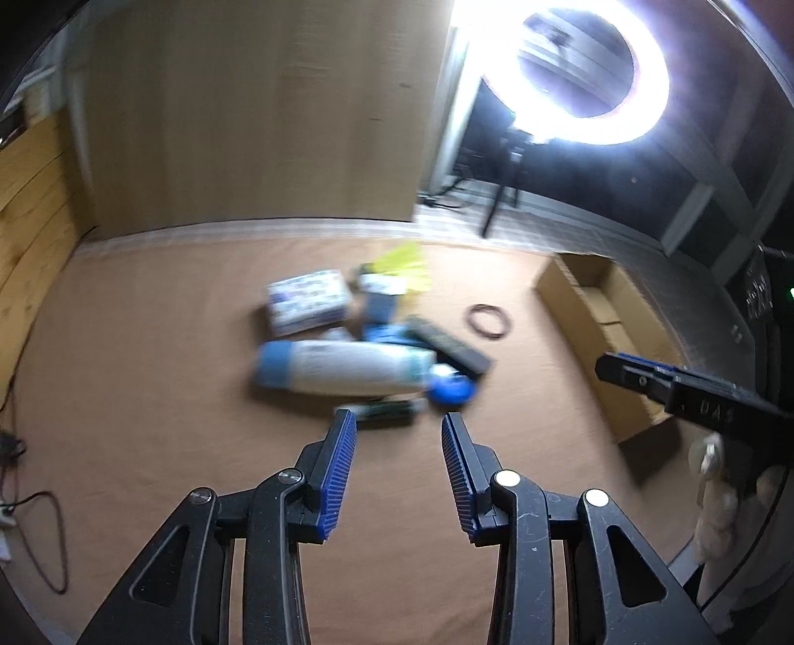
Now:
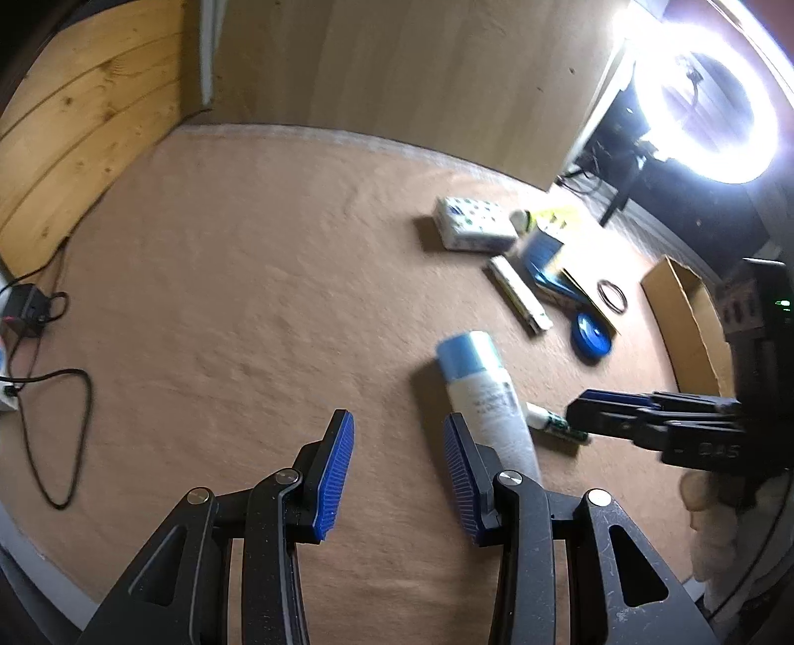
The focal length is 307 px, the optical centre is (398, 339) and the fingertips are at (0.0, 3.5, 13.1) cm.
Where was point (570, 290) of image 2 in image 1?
[418, 340]
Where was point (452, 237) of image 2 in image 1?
[277, 328]
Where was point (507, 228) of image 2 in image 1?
[340, 296]
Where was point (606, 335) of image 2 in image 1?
[469, 376]
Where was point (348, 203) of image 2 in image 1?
[201, 311]
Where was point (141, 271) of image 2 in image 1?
[69, 404]
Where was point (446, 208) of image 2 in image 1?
[269, 299]
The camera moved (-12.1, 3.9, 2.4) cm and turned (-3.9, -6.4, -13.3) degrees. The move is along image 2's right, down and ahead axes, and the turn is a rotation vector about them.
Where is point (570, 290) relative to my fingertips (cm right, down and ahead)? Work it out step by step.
Match in image 1: (418, 340)
Lens distortion: too large to triangulate
Estimated depth: about 26.8 cm
Right of the camera: about 17.1 cm
Down from the camera: about -4.9 cm
From the fingertips = (right, down, depth) - fingertips = (17.1, -4.9, 26.8) - (0.0, 3.5, 13.1) = (17.1, -8.4, 13.7) cm
Between the fingers? no
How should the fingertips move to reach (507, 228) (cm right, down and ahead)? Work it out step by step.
Match in image 1: (340, 296)
Lens distortion: too large to triangulate
Estimated depth: about 27.3 cm
Right of the camera: about 10.7 cm
Down from the camera: about -10.8 cm
From the fingertips = (right, down, depth) - fingertips = (10.7, -10.8, 27.3) - (0.0, 3.5, 13.1) = (10.7, -14.3, 14.2) cm
Between the fingers? no
